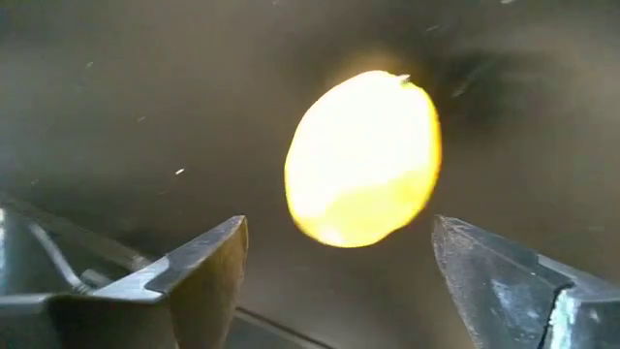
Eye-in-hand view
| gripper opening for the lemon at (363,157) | 6.1 centimeters. |
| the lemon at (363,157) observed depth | 11.4 centimeters. |
